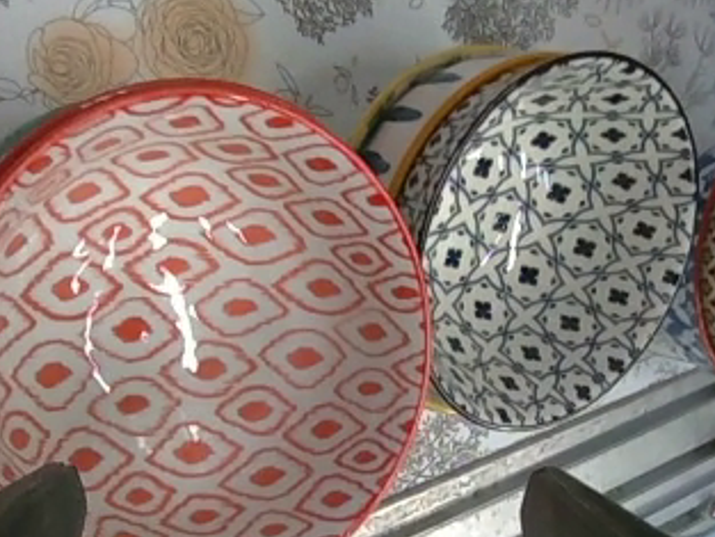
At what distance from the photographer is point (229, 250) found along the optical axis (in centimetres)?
24.4

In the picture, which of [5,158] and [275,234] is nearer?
[5,158]

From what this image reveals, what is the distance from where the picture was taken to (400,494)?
356 mm

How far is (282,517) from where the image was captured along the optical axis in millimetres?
224

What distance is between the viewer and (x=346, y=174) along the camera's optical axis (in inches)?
8.56

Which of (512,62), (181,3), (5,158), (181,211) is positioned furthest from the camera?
(181,3)

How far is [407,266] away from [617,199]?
0.12 metres

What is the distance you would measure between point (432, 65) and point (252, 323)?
3.95 inches

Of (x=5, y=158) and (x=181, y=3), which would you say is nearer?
(x=5, y=158)

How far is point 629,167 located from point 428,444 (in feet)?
0.44

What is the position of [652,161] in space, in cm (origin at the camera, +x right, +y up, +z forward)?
(9.5, 3.4, 29.6)

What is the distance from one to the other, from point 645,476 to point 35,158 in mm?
350

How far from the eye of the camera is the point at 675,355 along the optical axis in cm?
43.5

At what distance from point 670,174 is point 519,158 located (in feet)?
0.16

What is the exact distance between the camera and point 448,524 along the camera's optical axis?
1.211 ft

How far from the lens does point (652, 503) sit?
0.43 meters

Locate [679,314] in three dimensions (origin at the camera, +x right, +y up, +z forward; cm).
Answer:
(13.1, -1.9, 36.8)

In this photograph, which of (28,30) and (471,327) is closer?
(28,30)

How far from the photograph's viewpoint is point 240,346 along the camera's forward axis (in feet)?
0.81

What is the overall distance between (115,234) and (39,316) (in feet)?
0.09

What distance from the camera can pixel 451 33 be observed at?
355 millimetres

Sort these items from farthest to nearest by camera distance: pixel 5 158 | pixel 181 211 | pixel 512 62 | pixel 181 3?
pixel 181 3
pixel 512 62
pixel 181 211
pixel 5 158

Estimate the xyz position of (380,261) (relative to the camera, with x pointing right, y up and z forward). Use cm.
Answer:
(0.6, 0.1, 22.8)
